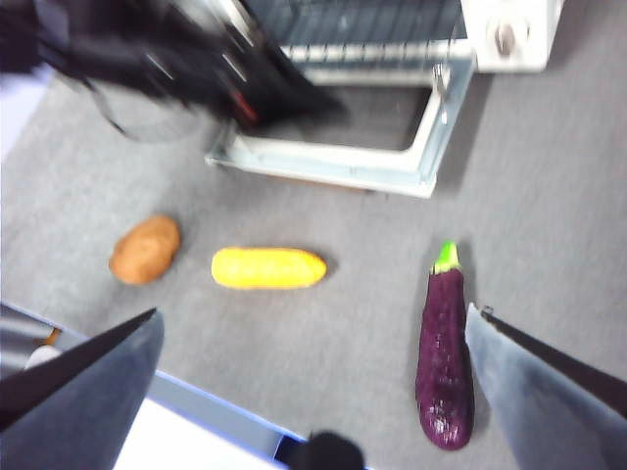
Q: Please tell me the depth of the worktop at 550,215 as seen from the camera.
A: 39.8 cm
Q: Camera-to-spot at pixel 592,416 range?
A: 8.3 cm
